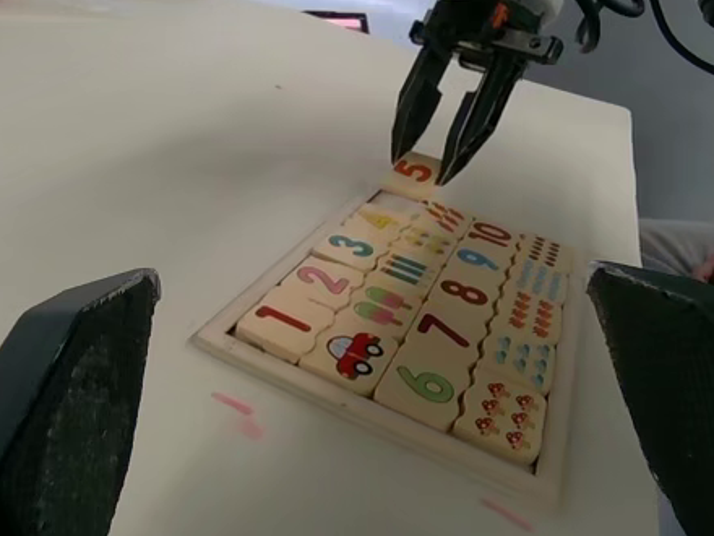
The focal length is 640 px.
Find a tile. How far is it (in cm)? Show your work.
Position in the image: (284, 325)
Edge pixels: (256, 309), (315, 339)
Apparent size = √((315 - 256)² + (339 - 309)²) = 66 px
Real size ≈ 2.6 cm
Distance = focal length · real size / apparent size = 640 · 2.6 / 66 = 25.2 cm
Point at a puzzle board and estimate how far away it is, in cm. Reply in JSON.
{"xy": [424, 319], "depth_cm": 26.0}
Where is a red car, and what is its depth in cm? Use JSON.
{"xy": [352, 351], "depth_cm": 23.3}
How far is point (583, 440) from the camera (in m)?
0.220
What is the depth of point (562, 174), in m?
0.483
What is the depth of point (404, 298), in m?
0.272
